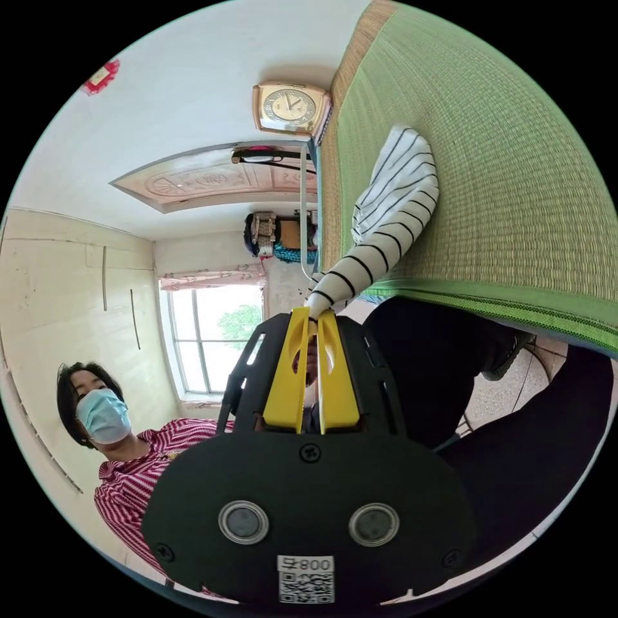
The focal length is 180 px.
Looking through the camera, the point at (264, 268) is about 243.8 cm away.
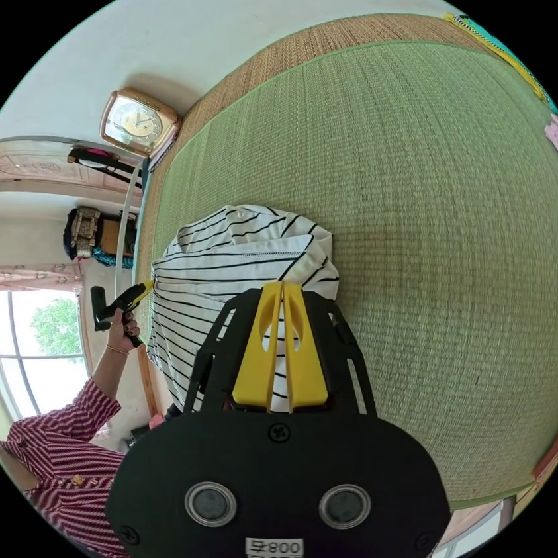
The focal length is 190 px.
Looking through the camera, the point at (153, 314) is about 40.7 cm away.
